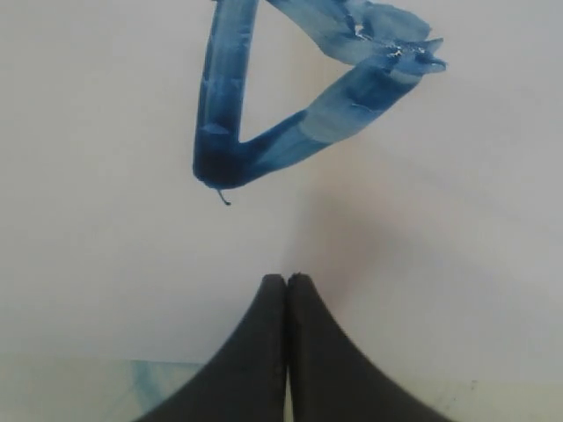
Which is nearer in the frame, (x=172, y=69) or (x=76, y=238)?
(x=76, y=238)

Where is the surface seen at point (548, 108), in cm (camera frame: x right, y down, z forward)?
(10.7, -3.3, 17.4)

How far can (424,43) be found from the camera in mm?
180

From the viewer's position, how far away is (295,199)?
15.3 centimetres

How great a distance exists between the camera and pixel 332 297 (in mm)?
143

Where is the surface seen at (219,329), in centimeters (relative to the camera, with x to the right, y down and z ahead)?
(-1.9, 4.3, 13.7)

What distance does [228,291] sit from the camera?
0.462 feet

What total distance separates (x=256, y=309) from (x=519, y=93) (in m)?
0.14

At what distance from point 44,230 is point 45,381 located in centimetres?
4.6

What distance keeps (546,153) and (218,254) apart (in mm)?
129

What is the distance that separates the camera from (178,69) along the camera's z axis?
0.17 m

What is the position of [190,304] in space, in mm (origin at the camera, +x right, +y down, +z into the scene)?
(-29, 36, 139)

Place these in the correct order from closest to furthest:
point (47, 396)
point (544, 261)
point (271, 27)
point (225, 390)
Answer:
1. point (225, 390)
2. point (47, 396)
3. point (544, 261)
4. point (271, 27)

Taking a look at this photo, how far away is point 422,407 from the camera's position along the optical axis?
63 mm

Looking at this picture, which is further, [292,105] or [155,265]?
[292,105]

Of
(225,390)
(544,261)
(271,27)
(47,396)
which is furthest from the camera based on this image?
(271,27)

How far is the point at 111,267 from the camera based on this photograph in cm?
14.1

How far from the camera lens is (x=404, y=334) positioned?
14.0 cm

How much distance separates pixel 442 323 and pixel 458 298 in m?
0.01

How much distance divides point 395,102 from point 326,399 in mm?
130

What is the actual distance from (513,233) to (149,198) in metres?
0.13

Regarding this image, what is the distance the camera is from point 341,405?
0.205 feet
